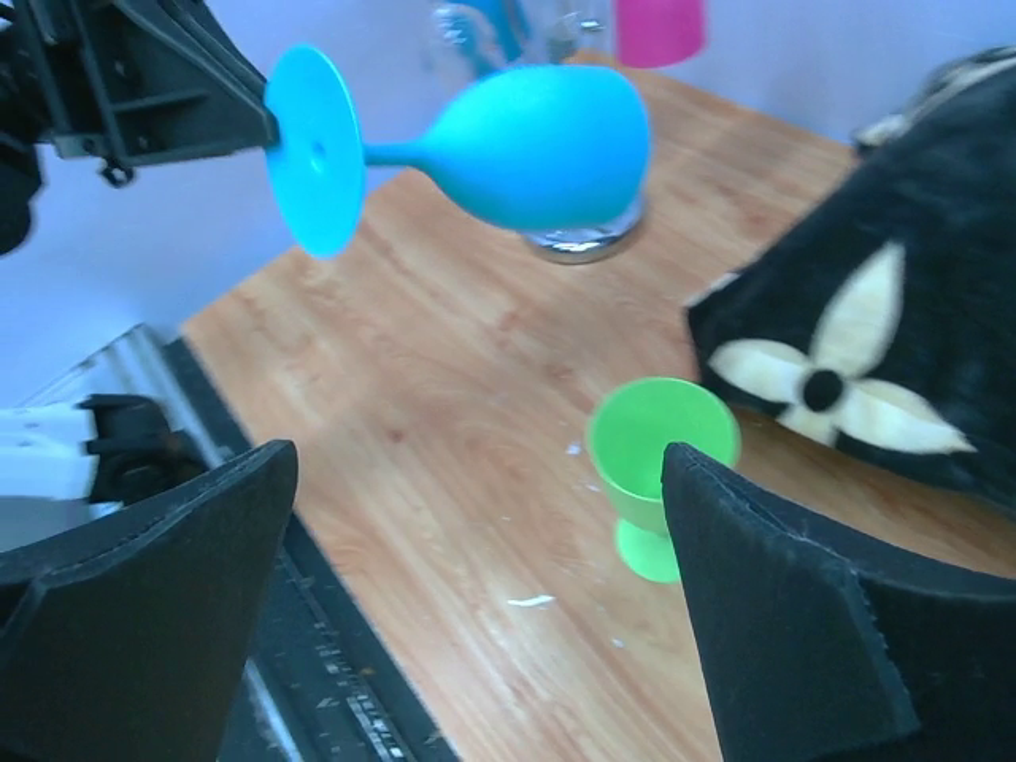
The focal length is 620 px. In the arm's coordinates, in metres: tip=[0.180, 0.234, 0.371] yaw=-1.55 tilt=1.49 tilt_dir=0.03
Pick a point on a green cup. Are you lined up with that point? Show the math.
Green cup: pixel (651, 413)
Spot straight below the gripper: (600, 694)
Error right in the image ≈ 0.057 m
Error up in the image ≈ 0.139 m
Image right, in the arm's axes = (cos(yaw), sin(yaw)) = (cos(-1.55), sin(-1.55)) = (0.021, -1.000)
Image up, in the arm's axes = (-sin(yaw), cos(yaw)) = (1.000, 0.021)
Move = error right × image right + error up × image up = 0.057 × (0.021, -1.000) + 0.139 × (1.000, 0.021) = (0.140, -0.054) m
Target = tip + move = (0.180, 0.234) + (0.140, -0.054) = (0.320, 0.180) m
Distance to move = √(0.140² + (-0.054)²) = 0.150 m
Lined up (within 0.02 m)? 0.150 ≥ 0.02, so no
